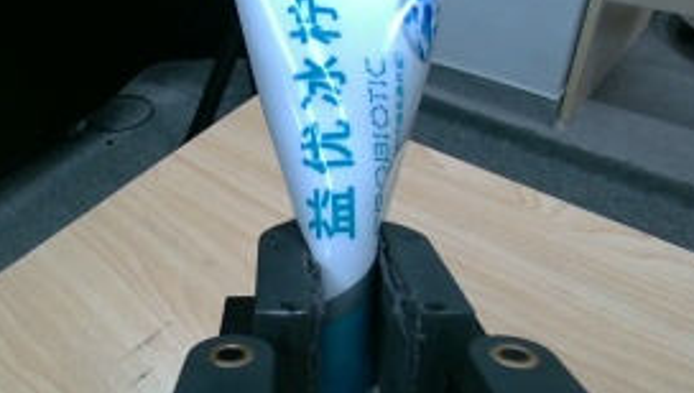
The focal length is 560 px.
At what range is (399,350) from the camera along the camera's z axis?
0.08 meters

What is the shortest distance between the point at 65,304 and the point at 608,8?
1376 millimetres

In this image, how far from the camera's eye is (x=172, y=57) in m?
1.65

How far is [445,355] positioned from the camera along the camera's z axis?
0.08m

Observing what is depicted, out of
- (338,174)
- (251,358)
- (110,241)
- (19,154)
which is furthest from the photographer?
(19,154)

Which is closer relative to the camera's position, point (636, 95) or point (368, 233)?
point (368, 233)

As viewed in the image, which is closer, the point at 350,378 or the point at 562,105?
the point at 350,378

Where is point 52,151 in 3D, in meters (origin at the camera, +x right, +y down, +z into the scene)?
(-0.856, -0.131, 1.540)

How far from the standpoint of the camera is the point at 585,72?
1.44 meters

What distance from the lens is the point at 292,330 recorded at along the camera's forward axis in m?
0.07

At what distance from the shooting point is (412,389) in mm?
77

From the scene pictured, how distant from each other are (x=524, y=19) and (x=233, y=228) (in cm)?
117.2

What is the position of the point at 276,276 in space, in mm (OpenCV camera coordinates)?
(-11, 12, 83)

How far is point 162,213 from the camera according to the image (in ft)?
1.49

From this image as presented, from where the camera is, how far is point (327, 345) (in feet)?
0.30

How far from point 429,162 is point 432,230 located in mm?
80

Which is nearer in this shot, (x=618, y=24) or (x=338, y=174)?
(x=338, y=174)

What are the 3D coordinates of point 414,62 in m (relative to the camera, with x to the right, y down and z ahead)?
(0.010, -0.021, 0.089)

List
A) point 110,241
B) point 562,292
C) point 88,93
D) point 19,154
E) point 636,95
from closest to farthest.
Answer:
point 562,292, point 110,241, point 19,154, point 88,93, point 636,95

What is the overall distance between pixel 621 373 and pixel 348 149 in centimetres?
31.4

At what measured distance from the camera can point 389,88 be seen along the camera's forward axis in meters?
0.09

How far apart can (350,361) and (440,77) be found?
1.61 m

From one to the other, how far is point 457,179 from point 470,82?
1.19 metres
